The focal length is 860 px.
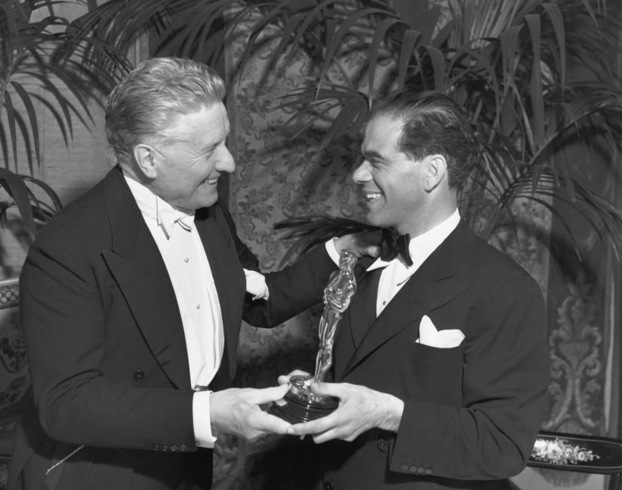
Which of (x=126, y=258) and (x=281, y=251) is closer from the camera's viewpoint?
(x=126, y=258)

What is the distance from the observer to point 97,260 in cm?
177

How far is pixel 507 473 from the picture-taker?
1.76 meters

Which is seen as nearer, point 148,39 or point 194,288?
point 194,288

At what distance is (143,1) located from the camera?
2.72 meters

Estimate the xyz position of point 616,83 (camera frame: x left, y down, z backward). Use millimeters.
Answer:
(-1083, -572, -3028)

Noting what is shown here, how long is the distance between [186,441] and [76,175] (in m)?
1.75

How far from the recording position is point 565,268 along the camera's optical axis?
127 inches

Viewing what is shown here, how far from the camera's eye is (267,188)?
326 centimetres

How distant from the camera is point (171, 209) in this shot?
1.97 meters

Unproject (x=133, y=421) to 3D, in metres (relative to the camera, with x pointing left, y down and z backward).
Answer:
(0.34, 0.34, -1.68)

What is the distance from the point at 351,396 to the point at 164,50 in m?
1.75

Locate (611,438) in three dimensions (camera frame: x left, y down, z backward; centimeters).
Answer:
(-81, 52, -232)

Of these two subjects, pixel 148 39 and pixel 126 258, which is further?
pixel 148 39

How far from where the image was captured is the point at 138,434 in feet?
5.53

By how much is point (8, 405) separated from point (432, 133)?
5.42 ft

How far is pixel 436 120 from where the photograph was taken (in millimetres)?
1874

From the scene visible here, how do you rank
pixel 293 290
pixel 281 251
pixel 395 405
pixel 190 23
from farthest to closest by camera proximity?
pixel 281 251 > pixel 190 23 > pixel 293 290 > pixel 395 405

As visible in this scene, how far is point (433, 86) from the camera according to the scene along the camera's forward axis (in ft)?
9.22

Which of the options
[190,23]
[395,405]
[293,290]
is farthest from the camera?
[190,23]

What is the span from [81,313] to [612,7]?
2196 mm

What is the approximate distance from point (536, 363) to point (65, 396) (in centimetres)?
95

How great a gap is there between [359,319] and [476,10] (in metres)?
1.43
